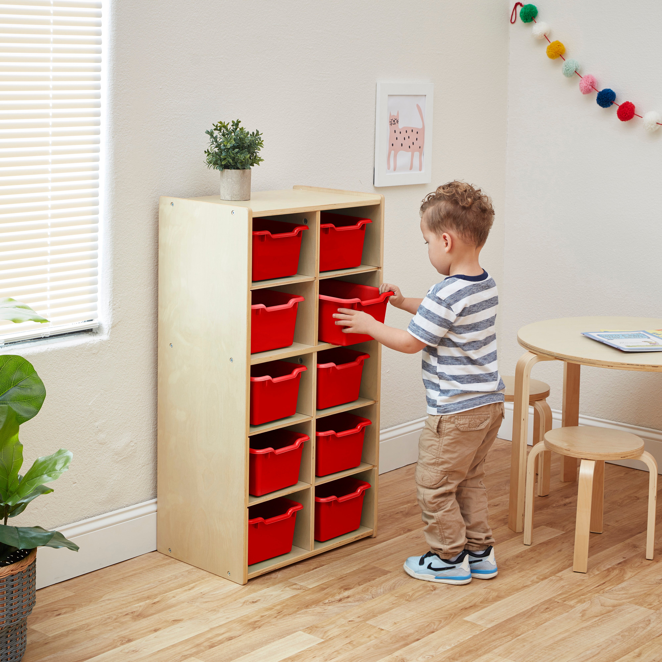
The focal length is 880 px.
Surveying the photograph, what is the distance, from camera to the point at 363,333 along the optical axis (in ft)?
8.09

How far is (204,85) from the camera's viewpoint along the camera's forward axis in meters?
2.63

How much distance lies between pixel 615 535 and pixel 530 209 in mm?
1486

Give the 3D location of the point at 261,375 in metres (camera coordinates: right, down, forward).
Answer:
(-0.21, 0.13, 2.67)

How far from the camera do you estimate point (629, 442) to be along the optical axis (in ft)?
8.73

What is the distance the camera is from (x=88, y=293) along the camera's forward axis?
8.17 ft

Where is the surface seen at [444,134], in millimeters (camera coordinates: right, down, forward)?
(454, -785, 3502)

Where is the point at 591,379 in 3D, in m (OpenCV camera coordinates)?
(1.08, 0.20, 3.64)

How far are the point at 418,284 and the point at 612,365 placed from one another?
1.13 m

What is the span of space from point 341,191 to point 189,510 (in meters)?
1.07

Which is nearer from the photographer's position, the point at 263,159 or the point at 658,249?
the point at 263,159

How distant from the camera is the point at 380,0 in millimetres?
3150

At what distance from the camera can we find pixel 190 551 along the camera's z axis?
2594mm

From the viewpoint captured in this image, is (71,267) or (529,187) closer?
(71,267)

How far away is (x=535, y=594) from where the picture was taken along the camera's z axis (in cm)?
244

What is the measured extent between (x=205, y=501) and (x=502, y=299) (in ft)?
6.18

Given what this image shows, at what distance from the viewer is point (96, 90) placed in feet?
7.90

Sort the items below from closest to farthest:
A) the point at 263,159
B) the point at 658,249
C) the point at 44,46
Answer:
the point at 44,46 < the point at 263,159 < the point at 658,249

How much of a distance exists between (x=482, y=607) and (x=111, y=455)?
1.14 m

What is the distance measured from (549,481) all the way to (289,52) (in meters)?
1.77

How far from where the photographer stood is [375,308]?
260 centimetres

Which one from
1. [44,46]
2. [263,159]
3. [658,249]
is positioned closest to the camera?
[44,46]
